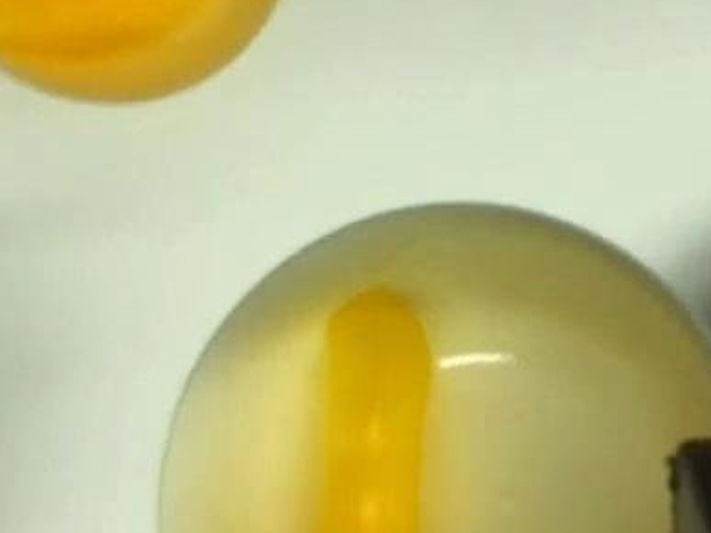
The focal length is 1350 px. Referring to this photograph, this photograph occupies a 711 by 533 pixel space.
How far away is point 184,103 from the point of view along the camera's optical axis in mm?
347

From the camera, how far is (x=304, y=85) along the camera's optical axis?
0.351 metres

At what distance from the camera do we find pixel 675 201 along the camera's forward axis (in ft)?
1.229

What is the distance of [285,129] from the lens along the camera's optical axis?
1.159ft

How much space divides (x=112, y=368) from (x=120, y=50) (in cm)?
9.0

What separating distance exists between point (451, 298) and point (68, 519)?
21.5 centimetres

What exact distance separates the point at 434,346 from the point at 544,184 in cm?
18.8

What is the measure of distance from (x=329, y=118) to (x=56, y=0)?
0.076m

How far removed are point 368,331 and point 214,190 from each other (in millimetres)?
175

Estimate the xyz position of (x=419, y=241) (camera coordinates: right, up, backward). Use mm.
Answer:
(9, 3, -182)

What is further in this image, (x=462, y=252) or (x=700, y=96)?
(x=700, y=96)

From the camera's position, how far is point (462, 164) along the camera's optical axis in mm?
363

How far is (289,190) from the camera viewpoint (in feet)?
1.171

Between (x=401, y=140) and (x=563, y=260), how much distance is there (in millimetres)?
183

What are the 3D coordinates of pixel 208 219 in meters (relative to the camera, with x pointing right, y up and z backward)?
(-0.037, 0.012, -0.356)

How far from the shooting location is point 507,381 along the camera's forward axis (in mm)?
185

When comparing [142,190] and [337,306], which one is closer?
[337,306]

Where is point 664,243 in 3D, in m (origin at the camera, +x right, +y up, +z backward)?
(0.088, 0.007, -0.378)

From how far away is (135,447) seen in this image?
368 millimetres

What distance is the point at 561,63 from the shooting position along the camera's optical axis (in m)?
0.360
